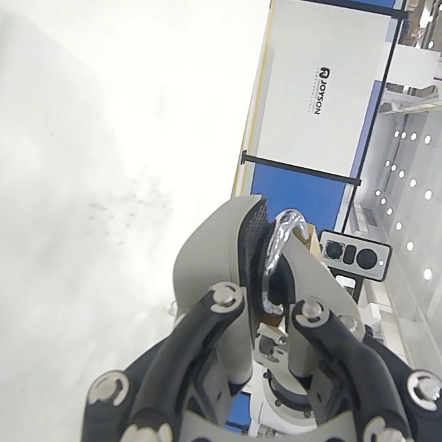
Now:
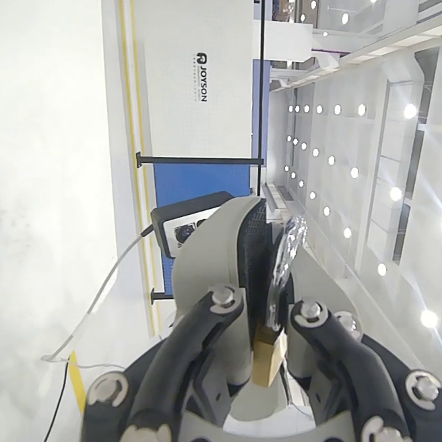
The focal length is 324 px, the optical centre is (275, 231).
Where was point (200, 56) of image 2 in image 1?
[323, 70]
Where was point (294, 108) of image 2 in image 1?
[400, 134]
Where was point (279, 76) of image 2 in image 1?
[392, 99]
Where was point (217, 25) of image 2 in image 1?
[345, 43]
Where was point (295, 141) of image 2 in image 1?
[393, 167]
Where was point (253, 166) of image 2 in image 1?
[348, 185]
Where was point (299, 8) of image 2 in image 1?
[429, 34]
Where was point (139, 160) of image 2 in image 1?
[244, 157]
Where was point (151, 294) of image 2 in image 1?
hidden
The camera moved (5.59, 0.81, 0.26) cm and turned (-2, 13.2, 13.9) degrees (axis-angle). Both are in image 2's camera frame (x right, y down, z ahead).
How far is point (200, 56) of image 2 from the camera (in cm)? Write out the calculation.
In image 1: (323, 70)
Lens distortion: small
Corrected for the turn = (323, 70) rotated by (2, -13.2, -13.9) degrees = (206, 57)
Shift in x = 206 - 200 = 6 px, too small to triangulate
Estimated depth ≈ 269.8 cm
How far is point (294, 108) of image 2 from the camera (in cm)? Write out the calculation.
In image 1: (400, 134)
Lens distortion: small
Corrected for the turn = (400, 134) rotated by (2, -13.2, -13.9) degrees = (295, 109)
Shift in x = 295 - 294 = 1 px, too small to triangulate
Estimated depth ≈ 677.9 cm
